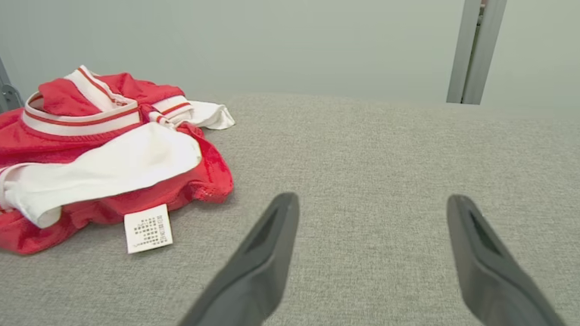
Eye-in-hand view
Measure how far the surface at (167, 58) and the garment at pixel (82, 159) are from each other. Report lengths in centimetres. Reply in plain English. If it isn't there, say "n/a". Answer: A straight line from the surface at (167, 58) to the garment at pixel (82, 159) would be 61.3 centimeters long.
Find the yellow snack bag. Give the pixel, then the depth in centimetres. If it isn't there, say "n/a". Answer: n/a
